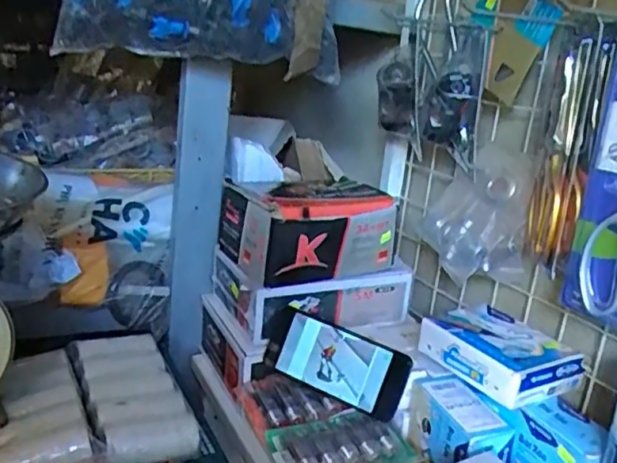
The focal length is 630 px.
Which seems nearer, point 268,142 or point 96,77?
point 268,142

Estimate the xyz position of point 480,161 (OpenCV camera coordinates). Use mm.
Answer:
(198, -81, 720)

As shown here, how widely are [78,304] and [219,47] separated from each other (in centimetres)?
37.5

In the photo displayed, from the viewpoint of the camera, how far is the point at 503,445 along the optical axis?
1.994ft

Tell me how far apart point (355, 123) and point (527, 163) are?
0.384 metres

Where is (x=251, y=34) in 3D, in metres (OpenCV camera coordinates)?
(-0.067, -0.233, 0.740)

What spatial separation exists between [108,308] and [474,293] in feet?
1.575

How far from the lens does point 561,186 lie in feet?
1.935

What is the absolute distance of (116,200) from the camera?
84.0 centimetres

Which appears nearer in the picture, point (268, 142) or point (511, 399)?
point (511, 399)

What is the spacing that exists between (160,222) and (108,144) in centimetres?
26.9

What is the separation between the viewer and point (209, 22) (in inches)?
28.35

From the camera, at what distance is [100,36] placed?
799 mm

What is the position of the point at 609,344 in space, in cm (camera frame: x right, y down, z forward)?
(30.6, 11.5, 63.7)

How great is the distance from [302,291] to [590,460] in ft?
1.121

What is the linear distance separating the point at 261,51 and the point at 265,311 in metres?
0.310

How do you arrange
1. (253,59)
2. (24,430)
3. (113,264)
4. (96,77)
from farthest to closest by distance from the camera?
(96,77) → (113,264) → (253,59) → (24,430)

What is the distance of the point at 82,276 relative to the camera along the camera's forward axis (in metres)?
0.796

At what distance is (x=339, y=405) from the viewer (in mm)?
698

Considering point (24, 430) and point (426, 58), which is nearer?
point (24, 430)

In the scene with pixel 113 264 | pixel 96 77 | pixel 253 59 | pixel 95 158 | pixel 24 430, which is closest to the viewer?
pixel 24 430

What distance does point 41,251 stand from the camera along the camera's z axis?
77.7cm

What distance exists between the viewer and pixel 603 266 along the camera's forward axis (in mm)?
563
